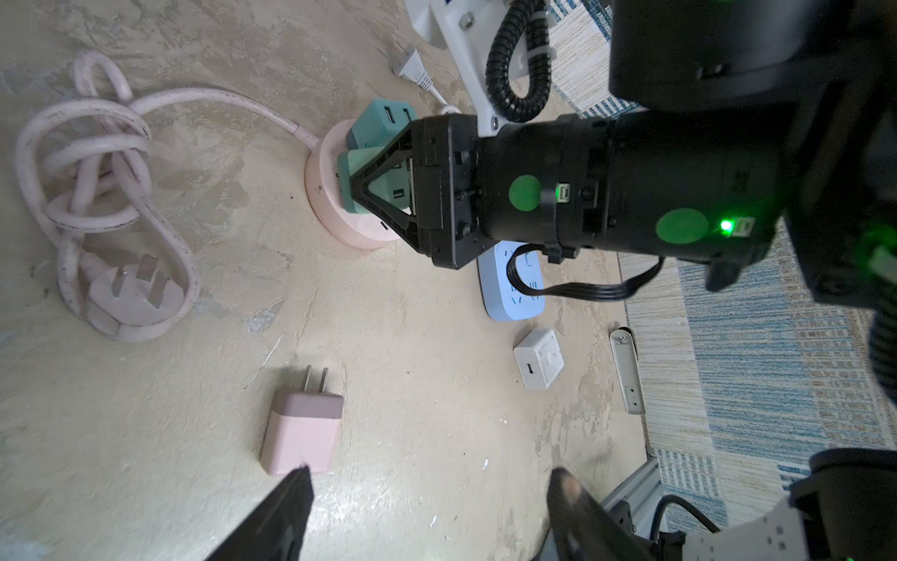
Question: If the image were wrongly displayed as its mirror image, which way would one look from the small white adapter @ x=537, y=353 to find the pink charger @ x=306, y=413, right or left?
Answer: right

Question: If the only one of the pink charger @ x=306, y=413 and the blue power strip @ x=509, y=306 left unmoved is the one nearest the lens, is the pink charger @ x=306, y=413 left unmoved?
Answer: yes

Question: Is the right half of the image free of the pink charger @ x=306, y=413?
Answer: yes

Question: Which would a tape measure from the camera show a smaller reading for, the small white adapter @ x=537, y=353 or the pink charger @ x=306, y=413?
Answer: the pink charger

